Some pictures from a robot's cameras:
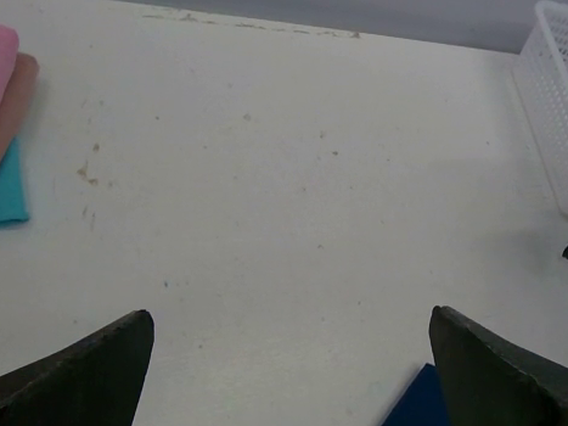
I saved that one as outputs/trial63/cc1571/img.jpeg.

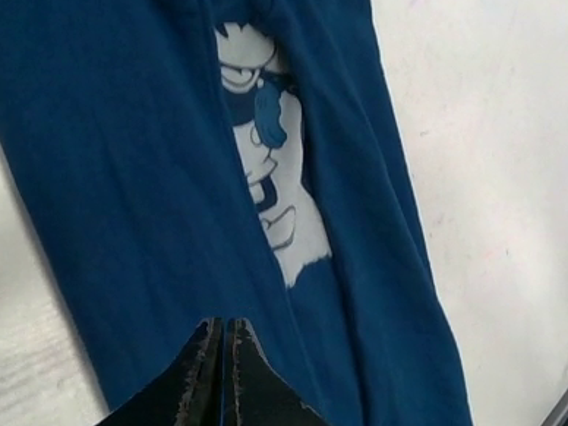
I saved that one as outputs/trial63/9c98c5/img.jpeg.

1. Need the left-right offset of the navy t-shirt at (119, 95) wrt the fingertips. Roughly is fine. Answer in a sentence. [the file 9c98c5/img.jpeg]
I'd say 41 millimeters left.
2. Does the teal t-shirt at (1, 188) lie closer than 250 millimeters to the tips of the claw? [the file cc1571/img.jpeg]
no
